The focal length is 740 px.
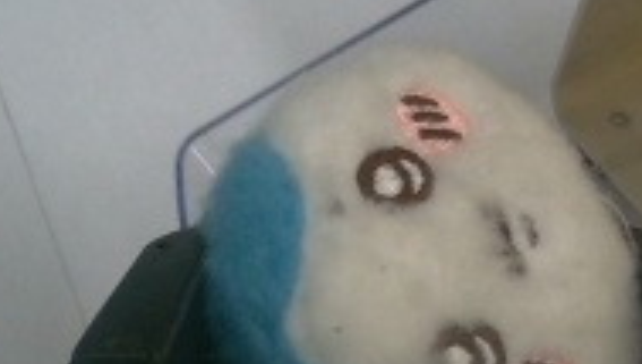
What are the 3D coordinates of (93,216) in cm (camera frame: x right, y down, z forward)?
(-6.2, 1.0, 20.3)

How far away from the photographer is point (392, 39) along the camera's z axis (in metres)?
0.23

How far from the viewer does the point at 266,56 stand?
0.23 metres

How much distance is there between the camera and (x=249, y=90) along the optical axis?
22.4cm

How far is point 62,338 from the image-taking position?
7.22 inches

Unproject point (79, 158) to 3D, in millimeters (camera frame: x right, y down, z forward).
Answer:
(-69, -6, 214)

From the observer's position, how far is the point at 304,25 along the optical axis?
0.24 m

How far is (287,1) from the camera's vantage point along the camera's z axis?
0.24 m

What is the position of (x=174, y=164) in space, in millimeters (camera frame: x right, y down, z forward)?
(-41, -4, 211)

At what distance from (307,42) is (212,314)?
0.17m

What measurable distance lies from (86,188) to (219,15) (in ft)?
0.23

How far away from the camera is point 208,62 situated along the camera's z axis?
0.23 metres

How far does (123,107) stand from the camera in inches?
8.78

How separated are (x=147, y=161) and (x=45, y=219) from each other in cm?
3.2

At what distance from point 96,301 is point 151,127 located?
55 mm

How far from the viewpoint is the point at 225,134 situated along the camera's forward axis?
0.21m
